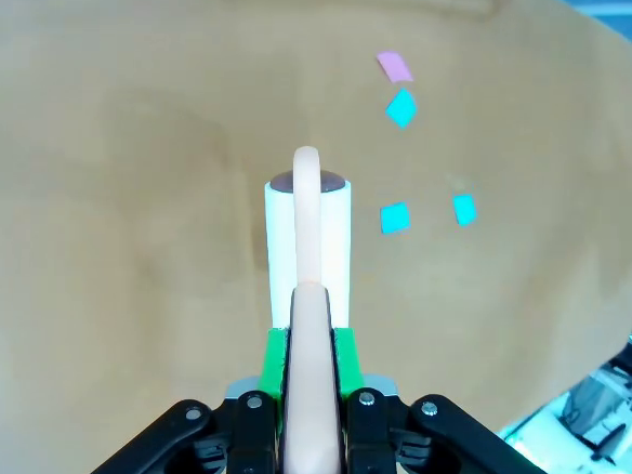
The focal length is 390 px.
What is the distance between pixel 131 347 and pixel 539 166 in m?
0.43

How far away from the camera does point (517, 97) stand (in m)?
0.34

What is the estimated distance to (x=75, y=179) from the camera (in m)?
0.22

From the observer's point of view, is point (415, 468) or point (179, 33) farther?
point (179, 33)

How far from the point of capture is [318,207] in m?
0.16

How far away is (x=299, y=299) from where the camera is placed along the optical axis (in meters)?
0.14

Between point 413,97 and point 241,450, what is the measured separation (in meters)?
0.29

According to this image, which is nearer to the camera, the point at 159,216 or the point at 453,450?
the point at 453,450

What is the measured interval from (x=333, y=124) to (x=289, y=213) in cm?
12.9

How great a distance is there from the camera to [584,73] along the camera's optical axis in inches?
14.91

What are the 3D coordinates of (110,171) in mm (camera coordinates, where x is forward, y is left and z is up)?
(229, 133, 43)

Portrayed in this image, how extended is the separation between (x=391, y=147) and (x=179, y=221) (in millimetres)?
170

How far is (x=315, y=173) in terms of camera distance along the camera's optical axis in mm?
158

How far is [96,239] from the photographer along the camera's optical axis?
0.23 meters

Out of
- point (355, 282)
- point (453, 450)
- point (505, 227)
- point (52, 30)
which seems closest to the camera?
point (453, 450)

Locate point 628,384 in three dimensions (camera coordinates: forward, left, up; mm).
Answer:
(1977, -2197, -1010)

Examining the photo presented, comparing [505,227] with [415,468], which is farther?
[505,227]

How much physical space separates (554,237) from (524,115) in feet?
0.53

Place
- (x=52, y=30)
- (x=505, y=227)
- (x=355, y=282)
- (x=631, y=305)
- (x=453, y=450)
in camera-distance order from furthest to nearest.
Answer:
(x=631, y=305), (x=505, y=227), (x=355, y=282), (x=52, y=30), (x=453, y=450)

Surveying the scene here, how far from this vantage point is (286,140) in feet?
0.88

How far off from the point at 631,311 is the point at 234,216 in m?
0.80

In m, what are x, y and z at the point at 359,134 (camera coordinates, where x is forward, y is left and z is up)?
(0.288, -0.033, 0.077)

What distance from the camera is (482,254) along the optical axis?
1.215 ft
